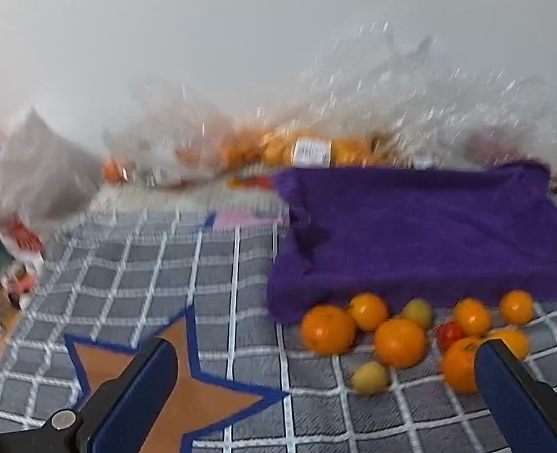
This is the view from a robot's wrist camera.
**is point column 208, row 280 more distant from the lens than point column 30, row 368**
Yes.

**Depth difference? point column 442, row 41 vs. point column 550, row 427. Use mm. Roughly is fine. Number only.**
442

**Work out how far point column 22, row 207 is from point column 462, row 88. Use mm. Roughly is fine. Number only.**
679

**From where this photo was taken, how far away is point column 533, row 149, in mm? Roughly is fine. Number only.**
506

